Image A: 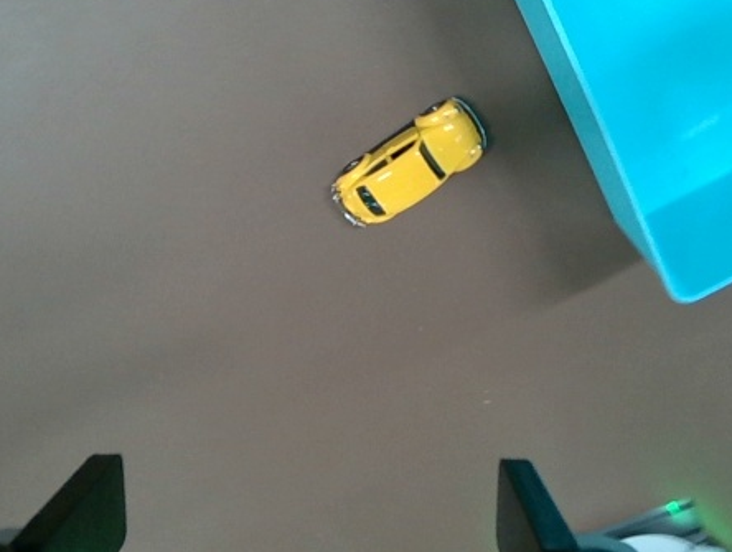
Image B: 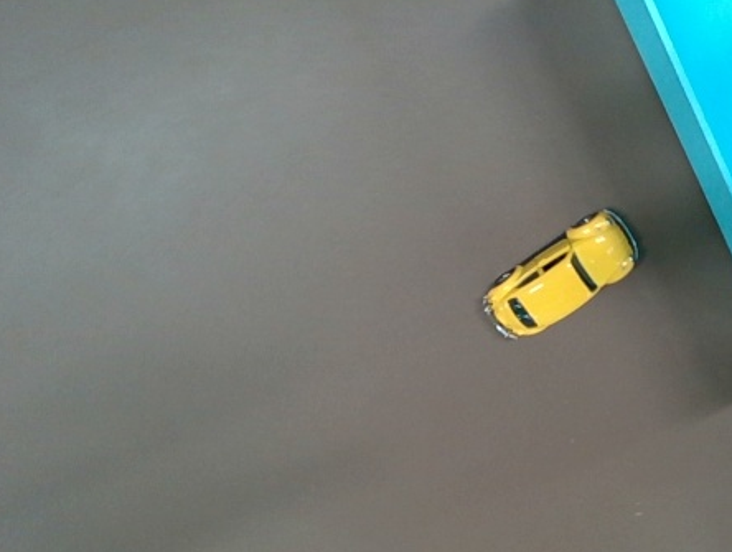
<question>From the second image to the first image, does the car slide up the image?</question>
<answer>yes</answer>
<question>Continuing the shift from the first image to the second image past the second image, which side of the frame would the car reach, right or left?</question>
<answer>right</answer>
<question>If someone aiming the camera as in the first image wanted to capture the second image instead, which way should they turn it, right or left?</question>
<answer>left</answer>
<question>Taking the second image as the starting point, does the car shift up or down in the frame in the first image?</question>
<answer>up</answer>
